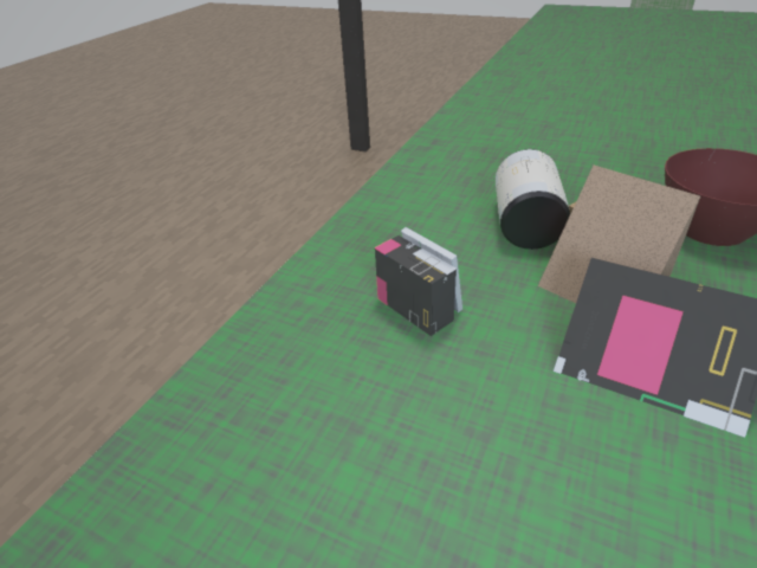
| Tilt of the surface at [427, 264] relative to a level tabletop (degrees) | 0 |
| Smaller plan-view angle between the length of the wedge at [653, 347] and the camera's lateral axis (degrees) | 30 |
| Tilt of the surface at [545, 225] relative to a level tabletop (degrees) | 90 |
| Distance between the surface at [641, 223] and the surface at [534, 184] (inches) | 5 |
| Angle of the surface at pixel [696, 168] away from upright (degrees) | 21 |
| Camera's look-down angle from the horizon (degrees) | 39 |
